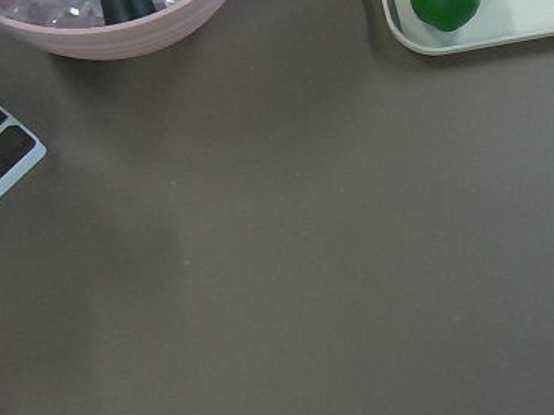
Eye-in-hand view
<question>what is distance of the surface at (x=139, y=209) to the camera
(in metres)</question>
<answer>0.453 m or so.</answer>
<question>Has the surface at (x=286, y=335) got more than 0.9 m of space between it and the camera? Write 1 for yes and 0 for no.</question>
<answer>0</answer>
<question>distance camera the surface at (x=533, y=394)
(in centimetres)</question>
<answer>About 41.6 cm from the camera.</answer>
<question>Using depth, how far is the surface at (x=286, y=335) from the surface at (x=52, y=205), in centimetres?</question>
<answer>About 16.6 cm.</answer>
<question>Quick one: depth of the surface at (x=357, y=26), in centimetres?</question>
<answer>I'd say 48.5 cm.</answer>
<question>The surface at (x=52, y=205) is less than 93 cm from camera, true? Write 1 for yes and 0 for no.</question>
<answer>1</answer>
